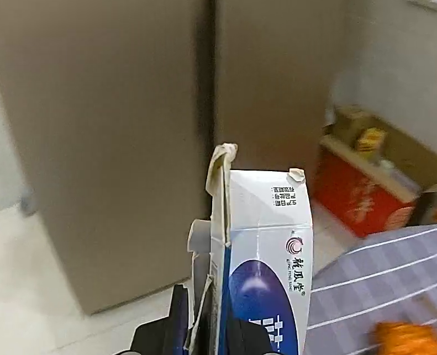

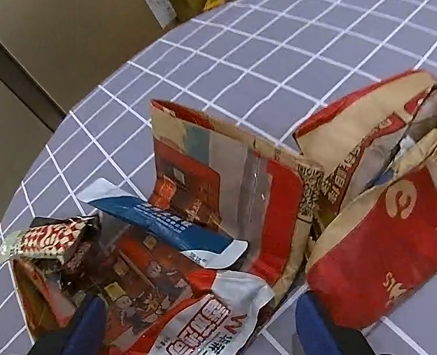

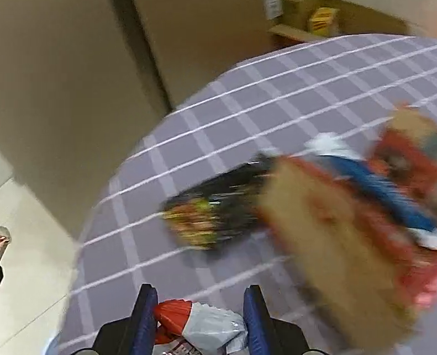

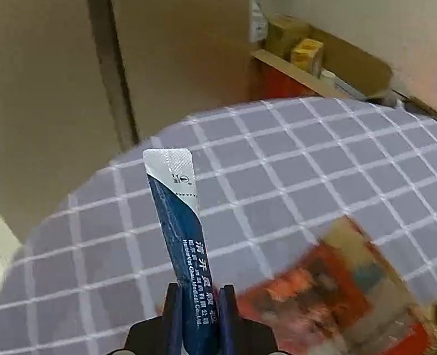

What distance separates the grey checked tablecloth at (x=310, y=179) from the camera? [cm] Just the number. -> 25.8
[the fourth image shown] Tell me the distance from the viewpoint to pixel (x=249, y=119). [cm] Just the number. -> 30.7
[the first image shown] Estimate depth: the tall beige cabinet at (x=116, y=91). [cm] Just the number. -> 64.8
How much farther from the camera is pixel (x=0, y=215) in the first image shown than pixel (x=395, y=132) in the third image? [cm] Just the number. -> 112.9
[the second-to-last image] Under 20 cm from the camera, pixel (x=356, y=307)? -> Yes.
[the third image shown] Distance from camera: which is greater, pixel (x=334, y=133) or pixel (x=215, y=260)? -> pixel (x=334, y=133)
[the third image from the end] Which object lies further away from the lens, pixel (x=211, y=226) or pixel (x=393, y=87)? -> pixel (x=211, y=226)
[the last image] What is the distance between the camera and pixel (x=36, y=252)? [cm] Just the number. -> 21.1
